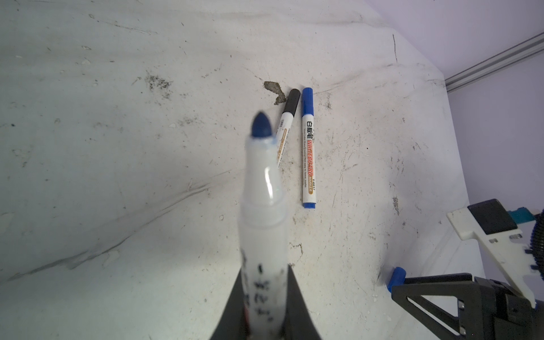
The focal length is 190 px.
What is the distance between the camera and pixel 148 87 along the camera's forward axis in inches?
6.19

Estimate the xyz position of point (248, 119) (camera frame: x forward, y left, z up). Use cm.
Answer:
(19.9, 1.9, 4.6)

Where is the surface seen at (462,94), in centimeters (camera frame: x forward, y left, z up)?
(56.6, -57.9, 20.0)

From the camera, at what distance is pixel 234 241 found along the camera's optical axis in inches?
6.62

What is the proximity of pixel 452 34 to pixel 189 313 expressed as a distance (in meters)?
0.708

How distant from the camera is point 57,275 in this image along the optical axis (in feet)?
0.371

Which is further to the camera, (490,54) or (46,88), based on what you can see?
(490,54)

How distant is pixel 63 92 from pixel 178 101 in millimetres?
72

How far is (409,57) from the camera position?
0.450m

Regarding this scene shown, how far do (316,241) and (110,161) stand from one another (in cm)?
20.1

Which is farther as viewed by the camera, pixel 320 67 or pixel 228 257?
pixel 320 67

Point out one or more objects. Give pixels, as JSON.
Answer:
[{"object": "uncapped white pen", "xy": [262, 206]}]

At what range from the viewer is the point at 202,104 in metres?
0.177

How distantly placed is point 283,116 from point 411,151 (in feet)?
1.006

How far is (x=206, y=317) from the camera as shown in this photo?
0.147 m

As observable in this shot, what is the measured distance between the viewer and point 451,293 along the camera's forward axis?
0.192 m

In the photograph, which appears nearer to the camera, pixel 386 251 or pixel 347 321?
pixel 347 321

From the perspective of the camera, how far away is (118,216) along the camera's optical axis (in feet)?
0.434
